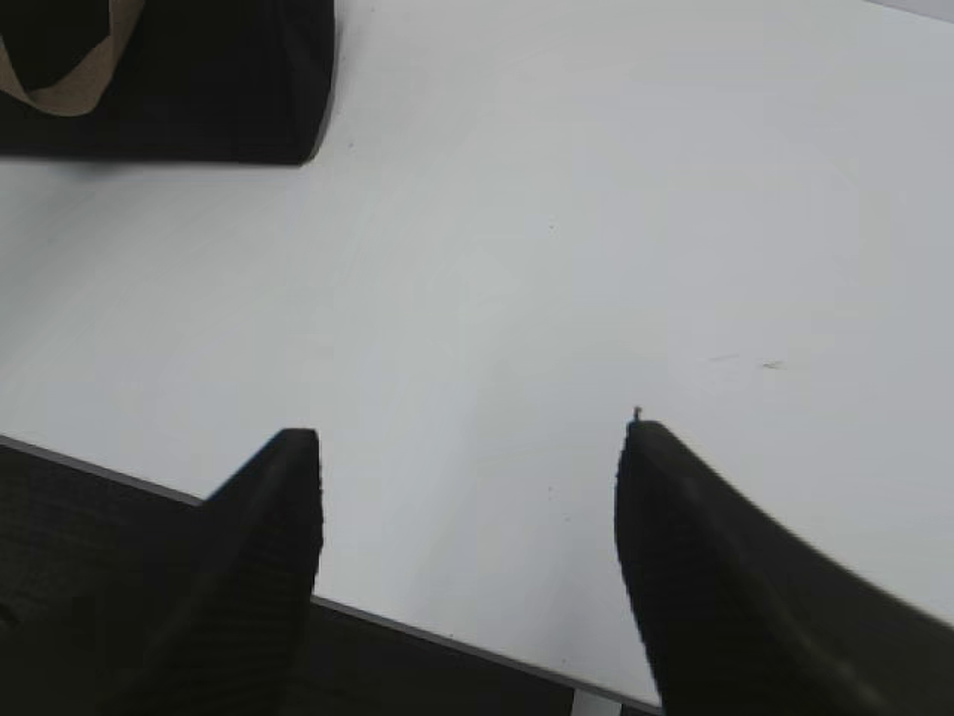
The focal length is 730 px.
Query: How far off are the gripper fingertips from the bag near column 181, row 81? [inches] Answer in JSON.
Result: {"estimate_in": 14}
